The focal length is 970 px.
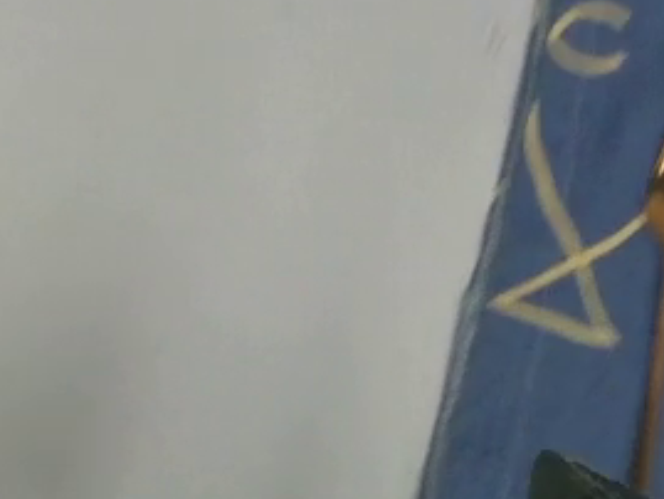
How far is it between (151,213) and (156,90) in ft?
0.150

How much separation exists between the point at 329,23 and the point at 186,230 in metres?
0.099

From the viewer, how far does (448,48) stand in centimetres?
36.6

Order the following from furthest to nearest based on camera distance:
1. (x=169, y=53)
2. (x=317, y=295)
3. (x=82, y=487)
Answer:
(x=169, y=53) > (x=317, y=295) > (x=82, y=487)

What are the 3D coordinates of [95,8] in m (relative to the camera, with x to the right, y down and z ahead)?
(-0.081, -0.081, 0.333)

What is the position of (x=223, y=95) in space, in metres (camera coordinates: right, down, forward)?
(-0.037, -0.052, 0.332)

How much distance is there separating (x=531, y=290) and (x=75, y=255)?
0.492 feet

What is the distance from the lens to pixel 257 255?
1.021ft

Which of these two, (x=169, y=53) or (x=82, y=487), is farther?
(x=169, y=53)

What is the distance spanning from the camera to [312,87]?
1.127ft

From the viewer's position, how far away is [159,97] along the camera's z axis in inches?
12.81

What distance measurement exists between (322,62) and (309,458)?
141 millimetres

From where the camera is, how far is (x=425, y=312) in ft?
1.049

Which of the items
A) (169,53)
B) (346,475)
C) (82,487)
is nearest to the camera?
(82,487)

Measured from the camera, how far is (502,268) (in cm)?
33.0

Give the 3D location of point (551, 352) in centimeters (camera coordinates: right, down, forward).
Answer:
(7.1, 3.4, 32.2)

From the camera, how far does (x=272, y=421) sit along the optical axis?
0.952ft

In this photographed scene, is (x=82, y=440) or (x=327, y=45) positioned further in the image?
(x=327, y=45)

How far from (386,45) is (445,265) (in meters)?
0.086

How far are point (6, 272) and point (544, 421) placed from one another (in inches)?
6.89

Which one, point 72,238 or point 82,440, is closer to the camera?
point 82,440

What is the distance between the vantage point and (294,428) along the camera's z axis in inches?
11.46

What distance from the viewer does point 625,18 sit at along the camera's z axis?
39.1cm
